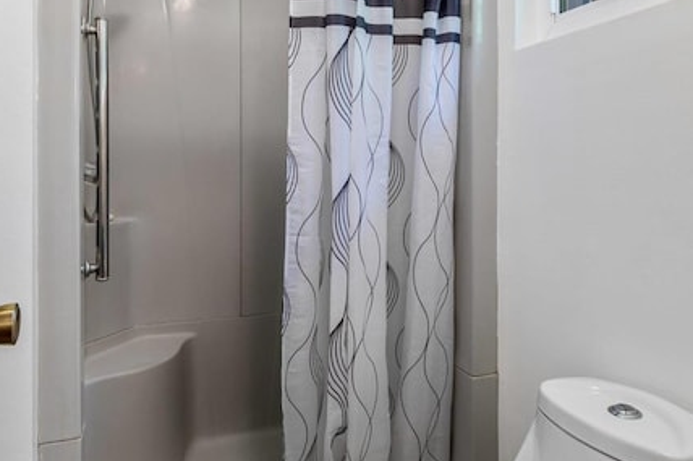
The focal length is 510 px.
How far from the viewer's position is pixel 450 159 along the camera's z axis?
1382 mm

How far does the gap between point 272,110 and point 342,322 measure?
1033mm

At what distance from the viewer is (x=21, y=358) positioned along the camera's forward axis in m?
0.93

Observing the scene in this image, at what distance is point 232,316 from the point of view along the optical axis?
6.64 feet

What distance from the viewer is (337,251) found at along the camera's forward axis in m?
1.30

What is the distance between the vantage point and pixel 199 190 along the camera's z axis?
1943mm

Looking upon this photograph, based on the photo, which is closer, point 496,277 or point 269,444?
point 496,277

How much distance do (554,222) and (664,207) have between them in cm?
28

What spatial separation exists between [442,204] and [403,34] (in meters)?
0.47

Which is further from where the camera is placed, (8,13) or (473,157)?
(473,157)

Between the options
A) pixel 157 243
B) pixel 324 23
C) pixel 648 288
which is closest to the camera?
pixel 648 288

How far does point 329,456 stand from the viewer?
1352mm

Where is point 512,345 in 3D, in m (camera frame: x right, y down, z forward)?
(0.43, 0.30, 1.41)

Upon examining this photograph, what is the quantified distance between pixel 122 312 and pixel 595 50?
5.54 ft

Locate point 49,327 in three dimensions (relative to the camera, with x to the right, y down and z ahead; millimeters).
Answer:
(-587, 190, 995)

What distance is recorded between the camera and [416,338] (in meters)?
1.41

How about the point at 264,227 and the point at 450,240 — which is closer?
the point at 450,240

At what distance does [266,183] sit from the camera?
2041 millimetres

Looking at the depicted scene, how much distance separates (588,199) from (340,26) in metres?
0.70

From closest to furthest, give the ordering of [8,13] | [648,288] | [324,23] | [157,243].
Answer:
[8,13] → [648,288] → [324,23] → [157,243]

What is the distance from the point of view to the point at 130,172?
1.84m

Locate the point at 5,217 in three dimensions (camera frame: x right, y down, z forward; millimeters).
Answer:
(-610, -23, 880)

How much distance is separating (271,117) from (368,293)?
991mm
